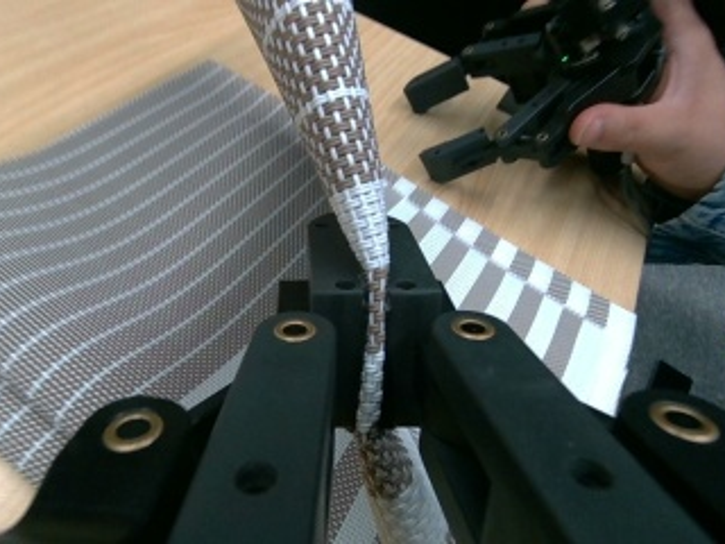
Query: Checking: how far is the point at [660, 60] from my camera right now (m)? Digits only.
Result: 0.266
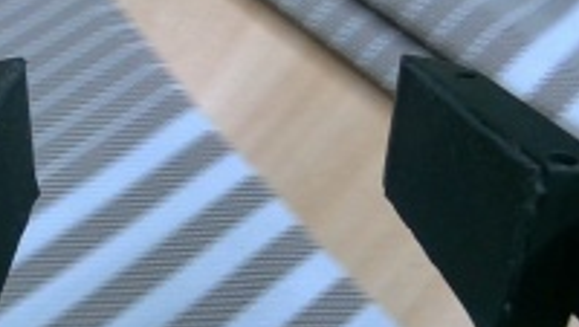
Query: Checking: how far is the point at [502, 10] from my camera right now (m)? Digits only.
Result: 0.246
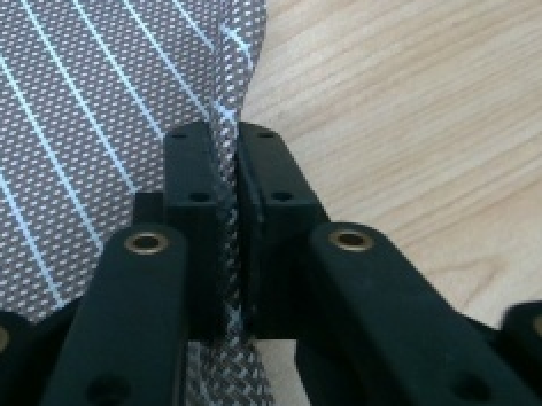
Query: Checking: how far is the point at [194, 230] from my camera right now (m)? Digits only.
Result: 0.082
